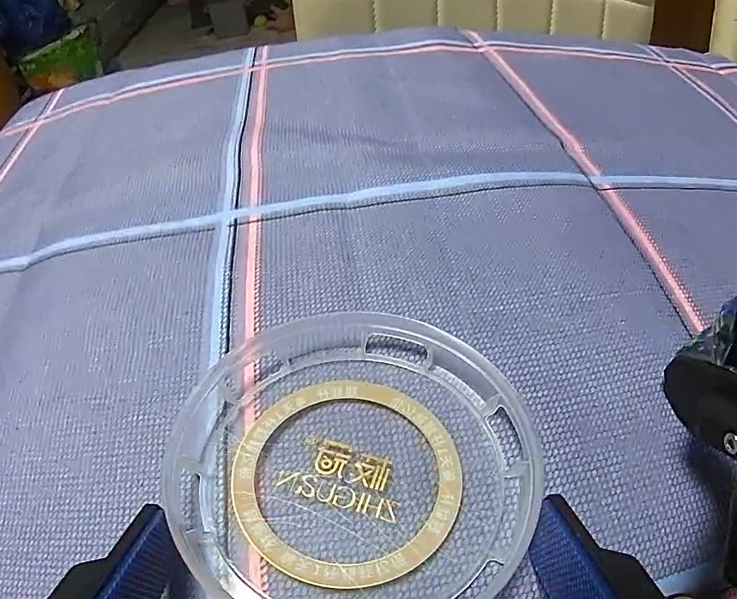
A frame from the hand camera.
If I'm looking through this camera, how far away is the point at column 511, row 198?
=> I'd estimate 20.2cm.
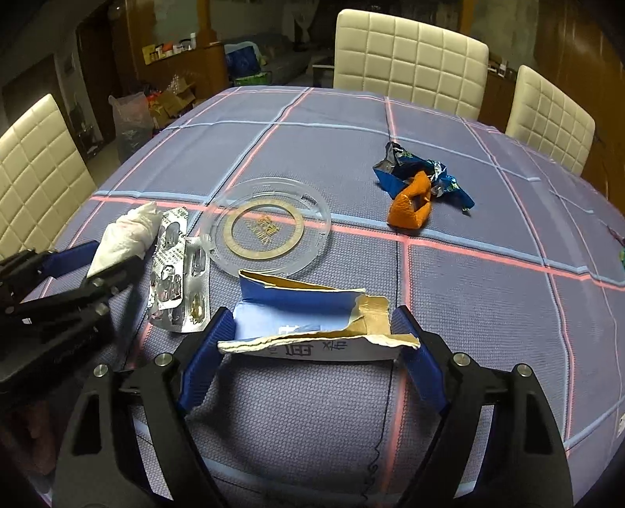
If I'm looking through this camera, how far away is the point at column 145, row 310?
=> I'd estimate 12.5cm.
